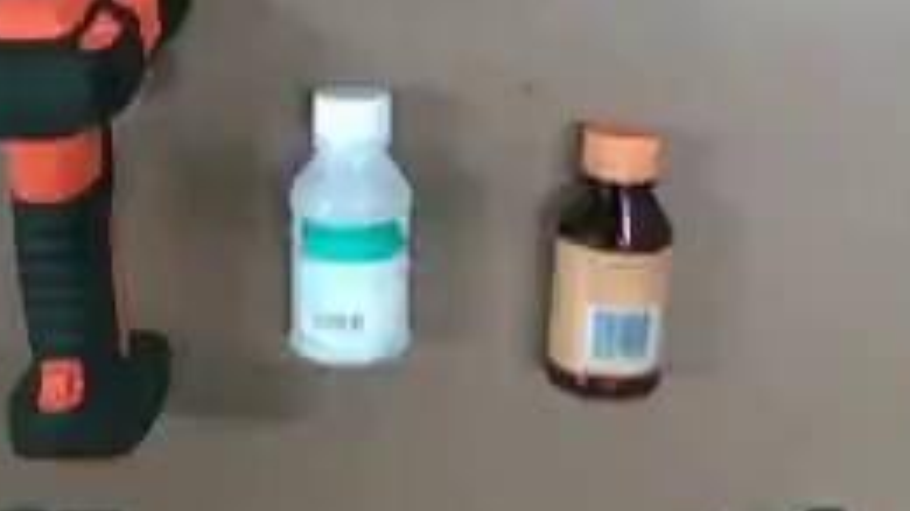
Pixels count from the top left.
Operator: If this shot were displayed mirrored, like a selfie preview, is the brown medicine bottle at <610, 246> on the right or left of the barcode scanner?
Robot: left
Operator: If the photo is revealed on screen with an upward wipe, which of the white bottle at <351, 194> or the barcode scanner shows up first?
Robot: the white bottle
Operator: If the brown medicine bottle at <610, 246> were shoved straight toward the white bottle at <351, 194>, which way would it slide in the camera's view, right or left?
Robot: left
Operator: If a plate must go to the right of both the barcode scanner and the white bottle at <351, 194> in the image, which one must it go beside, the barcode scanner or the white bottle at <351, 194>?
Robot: the white bottle
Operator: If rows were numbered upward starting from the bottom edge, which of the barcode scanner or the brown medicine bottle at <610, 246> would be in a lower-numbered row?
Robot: the brown medicine bottle
